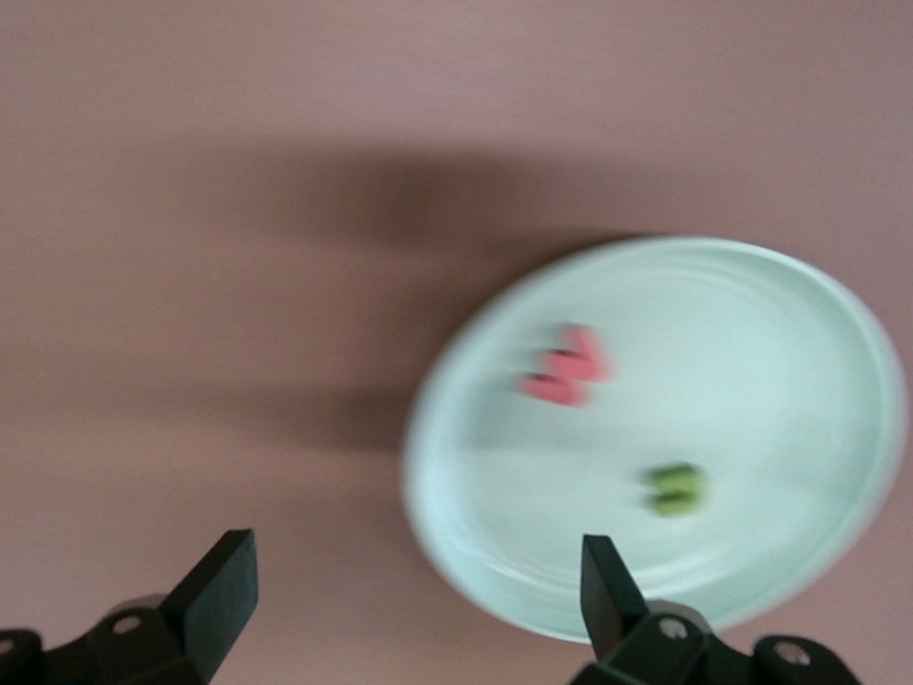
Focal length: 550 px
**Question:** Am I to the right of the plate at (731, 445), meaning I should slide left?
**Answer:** No.

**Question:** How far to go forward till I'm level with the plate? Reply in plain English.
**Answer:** The plate is 8.4 cm ahead.

